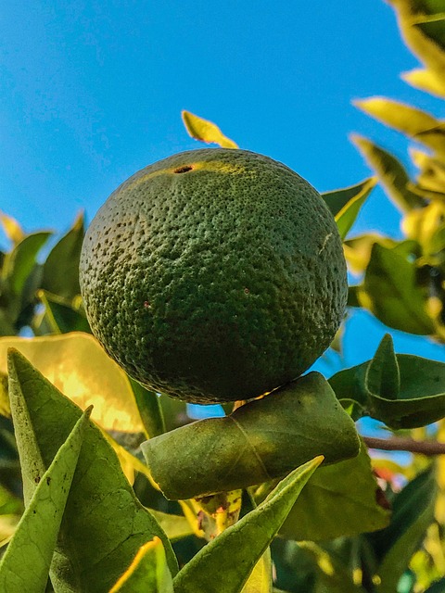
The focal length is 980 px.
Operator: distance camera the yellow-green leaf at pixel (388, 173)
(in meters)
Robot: 0.43 m
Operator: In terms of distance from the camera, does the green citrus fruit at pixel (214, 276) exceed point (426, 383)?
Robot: No
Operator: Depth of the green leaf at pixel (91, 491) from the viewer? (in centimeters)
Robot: 20 cm
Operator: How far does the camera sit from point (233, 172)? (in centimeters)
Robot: 24 cm
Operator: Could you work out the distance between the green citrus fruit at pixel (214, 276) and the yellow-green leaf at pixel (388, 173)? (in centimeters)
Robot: 23 cm
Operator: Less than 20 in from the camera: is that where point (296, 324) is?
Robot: Yes
